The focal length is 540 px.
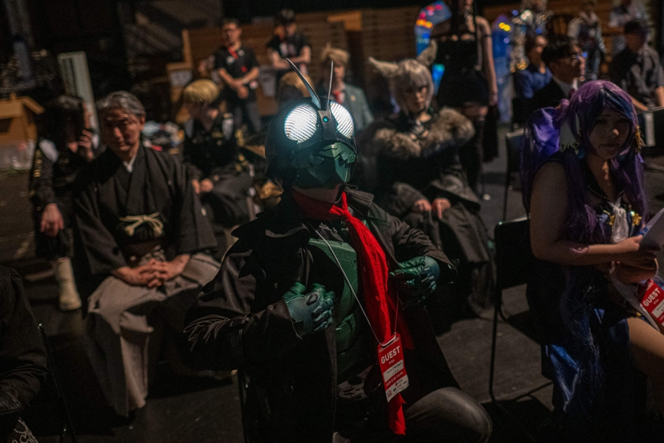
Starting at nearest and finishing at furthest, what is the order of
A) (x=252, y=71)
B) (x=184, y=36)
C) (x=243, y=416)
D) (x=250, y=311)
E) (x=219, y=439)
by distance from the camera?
(x=250, y=311) < (x=243, y=416) < (x=219, y=439) < (x=252, y=71) < (x=184, y=36)

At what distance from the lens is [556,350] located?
217 centimetres

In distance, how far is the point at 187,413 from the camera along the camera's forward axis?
9.56 ft

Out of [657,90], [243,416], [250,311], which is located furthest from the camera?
[657,90]

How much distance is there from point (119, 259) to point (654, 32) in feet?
34.0

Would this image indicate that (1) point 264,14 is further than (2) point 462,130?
Yes

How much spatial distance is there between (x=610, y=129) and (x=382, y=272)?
44.1 inches

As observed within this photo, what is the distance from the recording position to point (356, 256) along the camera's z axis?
1.81 m

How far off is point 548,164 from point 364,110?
329cm

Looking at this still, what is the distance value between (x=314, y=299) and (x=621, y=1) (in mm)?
9122

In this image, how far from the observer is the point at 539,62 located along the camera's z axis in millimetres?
5436

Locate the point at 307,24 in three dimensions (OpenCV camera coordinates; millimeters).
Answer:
(-421, -3422, 9397)

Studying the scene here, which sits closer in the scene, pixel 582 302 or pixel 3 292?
pixel 3 292

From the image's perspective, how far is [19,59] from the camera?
8.04m

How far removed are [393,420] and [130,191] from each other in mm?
1881

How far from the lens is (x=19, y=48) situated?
8041mm

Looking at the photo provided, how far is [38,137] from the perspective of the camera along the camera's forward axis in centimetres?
370

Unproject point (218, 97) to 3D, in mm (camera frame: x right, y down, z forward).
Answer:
(-939, -1021, 4477)

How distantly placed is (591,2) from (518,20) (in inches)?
55.8

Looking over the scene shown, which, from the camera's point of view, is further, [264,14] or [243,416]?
[264,14]

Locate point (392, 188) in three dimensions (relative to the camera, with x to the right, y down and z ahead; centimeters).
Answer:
(40, -22, 355)

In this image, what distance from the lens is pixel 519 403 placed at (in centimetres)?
274

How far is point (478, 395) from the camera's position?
283 cm
